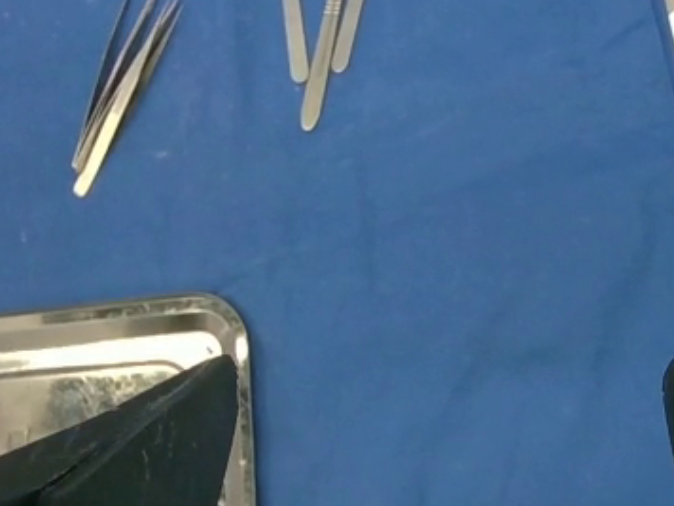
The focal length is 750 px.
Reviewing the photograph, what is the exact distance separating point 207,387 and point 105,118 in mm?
385

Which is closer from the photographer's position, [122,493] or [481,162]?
[122,493]

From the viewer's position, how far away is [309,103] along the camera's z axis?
44.6 cm

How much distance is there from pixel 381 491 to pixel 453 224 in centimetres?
14.8

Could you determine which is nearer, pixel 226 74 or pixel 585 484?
pixel 585 484

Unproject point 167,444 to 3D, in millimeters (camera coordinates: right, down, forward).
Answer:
(-26, 29, 118)

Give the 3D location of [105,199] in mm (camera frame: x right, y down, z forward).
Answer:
(-137, -31, 476)

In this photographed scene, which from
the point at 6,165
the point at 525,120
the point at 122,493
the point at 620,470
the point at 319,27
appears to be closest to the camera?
the point at 122,493

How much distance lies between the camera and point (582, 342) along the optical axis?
0.369 metres

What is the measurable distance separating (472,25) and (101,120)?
9.20 inches

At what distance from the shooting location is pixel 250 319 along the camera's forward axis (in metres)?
0.430

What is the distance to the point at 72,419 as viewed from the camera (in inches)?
18.01

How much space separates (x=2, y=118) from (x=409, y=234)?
0.280 metres

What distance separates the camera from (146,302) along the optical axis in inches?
17.80

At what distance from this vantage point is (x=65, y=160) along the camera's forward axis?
0.491m

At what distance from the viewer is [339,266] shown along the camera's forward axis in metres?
0.419

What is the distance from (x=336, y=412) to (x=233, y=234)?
0.119 m

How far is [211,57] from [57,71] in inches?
4.13

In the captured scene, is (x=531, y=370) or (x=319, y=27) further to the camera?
(x=319, y=27)

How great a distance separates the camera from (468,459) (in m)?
0.378

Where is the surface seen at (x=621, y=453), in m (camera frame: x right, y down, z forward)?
(0.143, 0.101, 0.354)

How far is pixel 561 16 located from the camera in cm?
40.5

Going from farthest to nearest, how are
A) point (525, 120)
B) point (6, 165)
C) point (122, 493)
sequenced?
point (6, 165), point (525, 120), point (122, 493)
